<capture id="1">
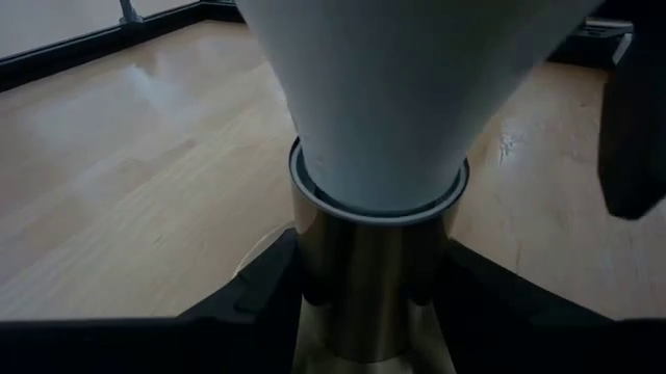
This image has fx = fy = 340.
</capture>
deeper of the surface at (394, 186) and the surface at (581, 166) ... The surface at (581, 166).
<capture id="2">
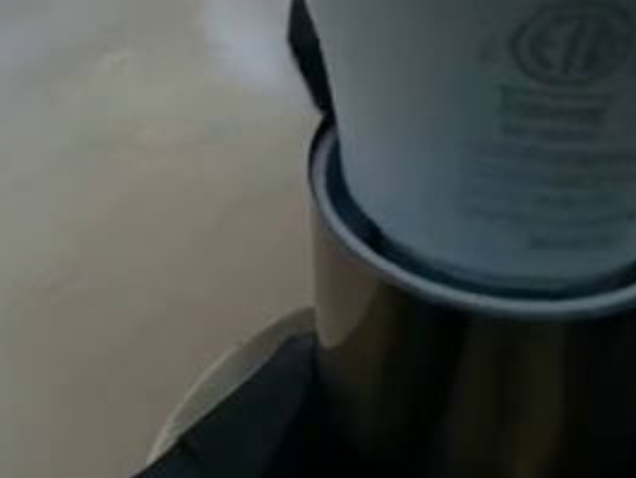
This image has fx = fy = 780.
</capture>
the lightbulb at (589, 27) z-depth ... 1.9 inches.
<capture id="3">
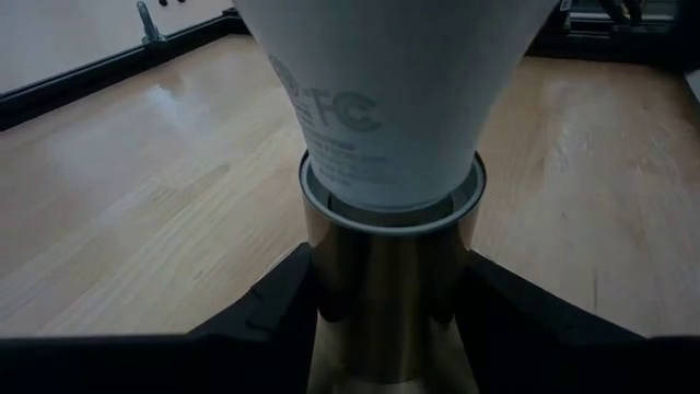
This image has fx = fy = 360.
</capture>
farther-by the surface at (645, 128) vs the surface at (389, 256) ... 6.0 inches.
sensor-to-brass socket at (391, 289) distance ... 3.0 inches.
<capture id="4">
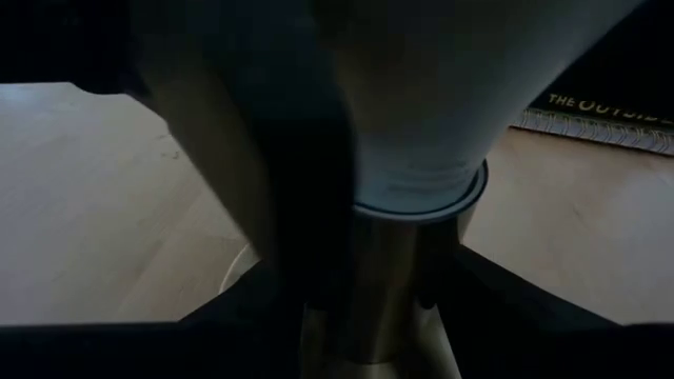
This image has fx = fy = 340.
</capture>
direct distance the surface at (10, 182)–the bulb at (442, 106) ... 8.0 inches.
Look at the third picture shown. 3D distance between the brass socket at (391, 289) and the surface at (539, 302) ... 1.2 inches.
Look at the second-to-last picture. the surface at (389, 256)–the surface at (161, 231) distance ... 5.8 inches.
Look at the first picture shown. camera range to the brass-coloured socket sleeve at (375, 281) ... 3.0 inches.
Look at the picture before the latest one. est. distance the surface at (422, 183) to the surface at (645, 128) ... 9.4 inches.
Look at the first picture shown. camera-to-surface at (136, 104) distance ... 9.1 inches.
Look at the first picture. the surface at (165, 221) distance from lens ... 5.8 inches.
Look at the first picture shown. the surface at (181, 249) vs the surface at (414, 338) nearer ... The surface at (414, 338).
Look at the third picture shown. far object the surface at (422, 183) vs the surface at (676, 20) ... The surface at (676, 20).
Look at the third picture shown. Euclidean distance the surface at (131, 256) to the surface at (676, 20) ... 16.8 inches.
